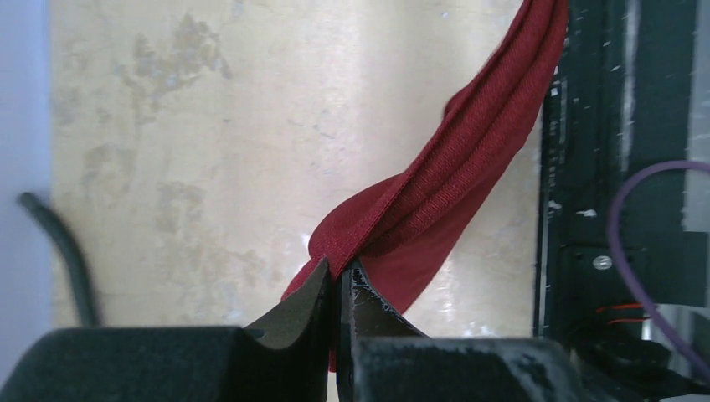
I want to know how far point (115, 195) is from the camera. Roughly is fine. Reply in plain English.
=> Somewhere near 521 millimetres.
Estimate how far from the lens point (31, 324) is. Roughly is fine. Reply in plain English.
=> Somewhere near 570 millimetres.
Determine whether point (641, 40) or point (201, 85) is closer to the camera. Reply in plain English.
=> Point (641, 40) is the nearer one.
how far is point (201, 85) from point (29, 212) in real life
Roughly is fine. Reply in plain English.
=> 347 millimetres
